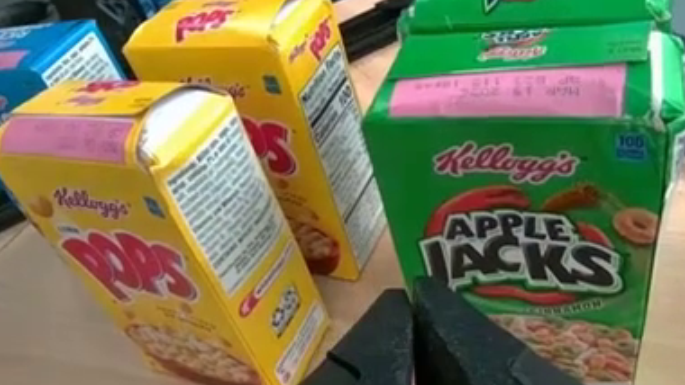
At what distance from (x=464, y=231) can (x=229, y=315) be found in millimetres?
82

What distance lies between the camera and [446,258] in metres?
0.176

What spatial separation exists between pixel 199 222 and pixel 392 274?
4.79 inches

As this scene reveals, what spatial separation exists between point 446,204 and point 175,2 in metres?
0.141

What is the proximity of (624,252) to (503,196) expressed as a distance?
1.33 inches

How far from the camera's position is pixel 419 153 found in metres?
0.150

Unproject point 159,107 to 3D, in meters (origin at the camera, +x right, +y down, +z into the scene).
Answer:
(-0.050, -0.023, 0.161)

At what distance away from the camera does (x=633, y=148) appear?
127 mm

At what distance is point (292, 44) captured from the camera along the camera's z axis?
19.9 centimetres

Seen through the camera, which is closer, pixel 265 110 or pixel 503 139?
pixel 503 139

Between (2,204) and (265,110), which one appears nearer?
(265,110)

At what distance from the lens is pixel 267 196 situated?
19.4 centimetres

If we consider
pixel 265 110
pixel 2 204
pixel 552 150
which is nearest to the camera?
pixel 552 150

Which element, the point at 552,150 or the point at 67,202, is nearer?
the point at 552,150

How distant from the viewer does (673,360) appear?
0.206 meters

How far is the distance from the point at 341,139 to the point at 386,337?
0.164 metres

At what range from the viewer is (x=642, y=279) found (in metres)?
0.152

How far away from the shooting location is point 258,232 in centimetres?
19.4

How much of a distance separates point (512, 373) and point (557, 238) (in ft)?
0.308

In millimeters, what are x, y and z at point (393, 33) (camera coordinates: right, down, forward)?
(66, -203, 746)

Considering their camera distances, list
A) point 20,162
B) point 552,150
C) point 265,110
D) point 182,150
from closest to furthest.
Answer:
point 552,150 < point 182,150 < point 20,162 < point 265,110

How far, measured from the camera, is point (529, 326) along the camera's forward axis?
185 millimetres

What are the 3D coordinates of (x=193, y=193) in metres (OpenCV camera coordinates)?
(-0.042, 0.000, 0.166)
